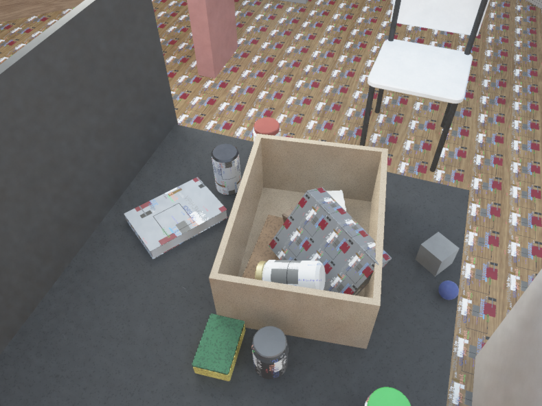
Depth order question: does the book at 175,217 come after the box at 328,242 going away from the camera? Yes
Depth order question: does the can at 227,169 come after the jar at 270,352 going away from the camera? Yes
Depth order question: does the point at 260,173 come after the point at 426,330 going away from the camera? Yes
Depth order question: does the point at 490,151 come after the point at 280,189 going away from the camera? Yes
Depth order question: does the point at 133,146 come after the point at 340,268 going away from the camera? Yes
